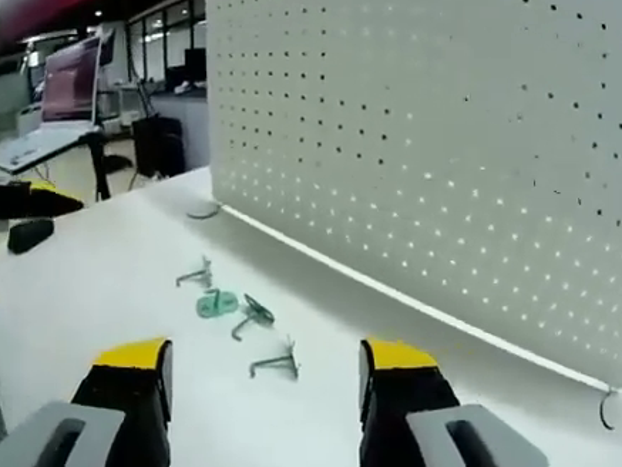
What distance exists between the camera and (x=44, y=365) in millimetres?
188

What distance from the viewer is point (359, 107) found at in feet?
0.93

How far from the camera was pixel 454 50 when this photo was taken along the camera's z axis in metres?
0.20

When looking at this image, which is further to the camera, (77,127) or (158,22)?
(158,22)

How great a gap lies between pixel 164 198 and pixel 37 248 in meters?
0.26

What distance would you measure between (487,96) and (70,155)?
4.47 metres

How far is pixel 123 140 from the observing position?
138.58 inches

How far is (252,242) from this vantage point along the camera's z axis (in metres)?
0.42

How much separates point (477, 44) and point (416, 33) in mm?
58

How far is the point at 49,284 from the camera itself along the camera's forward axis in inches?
11.05

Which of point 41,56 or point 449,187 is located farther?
point 41,56

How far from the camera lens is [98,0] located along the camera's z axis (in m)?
0.35

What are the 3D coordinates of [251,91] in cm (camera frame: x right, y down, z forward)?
(-7.5, -18.6, 35.8)

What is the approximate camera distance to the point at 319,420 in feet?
0.70

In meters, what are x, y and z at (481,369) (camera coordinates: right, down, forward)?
(0.182, 0.143, 0.254)

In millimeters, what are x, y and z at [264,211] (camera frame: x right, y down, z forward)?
(-68, -32, 435)

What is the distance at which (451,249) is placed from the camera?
0.926 ft

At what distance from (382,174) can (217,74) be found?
0.929 ft

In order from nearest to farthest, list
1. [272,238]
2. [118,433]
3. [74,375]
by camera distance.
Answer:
[118,433], [74,375], [272,238]

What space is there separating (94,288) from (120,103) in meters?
5.06

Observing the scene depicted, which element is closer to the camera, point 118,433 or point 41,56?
point 118,433

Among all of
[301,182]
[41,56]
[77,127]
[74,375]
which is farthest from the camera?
[41,56]

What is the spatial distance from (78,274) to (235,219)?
0.26 metres
